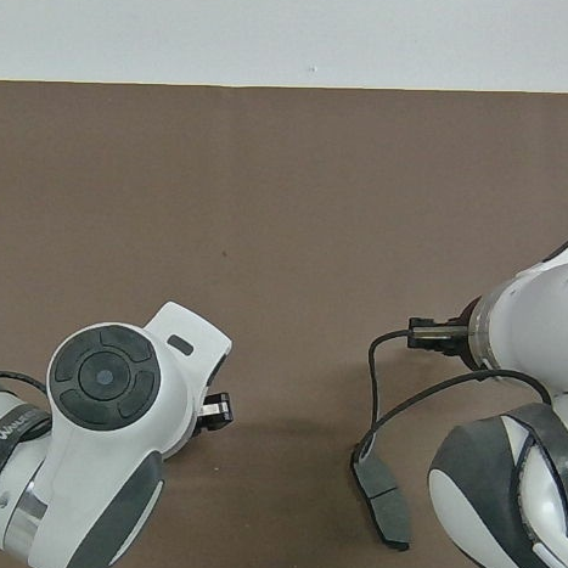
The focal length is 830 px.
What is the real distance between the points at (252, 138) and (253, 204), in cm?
7.8
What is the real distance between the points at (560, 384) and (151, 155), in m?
0.552
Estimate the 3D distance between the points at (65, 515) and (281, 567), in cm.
36.8
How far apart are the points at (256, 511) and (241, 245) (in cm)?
28.7
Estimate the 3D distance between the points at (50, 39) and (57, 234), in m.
0.231
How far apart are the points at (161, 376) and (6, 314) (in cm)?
41.6
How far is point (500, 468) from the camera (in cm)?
52.7
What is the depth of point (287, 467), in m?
0.874
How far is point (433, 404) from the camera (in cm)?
88.6
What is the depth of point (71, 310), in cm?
89.2
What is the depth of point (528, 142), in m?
0.926
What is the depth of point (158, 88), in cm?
93.0
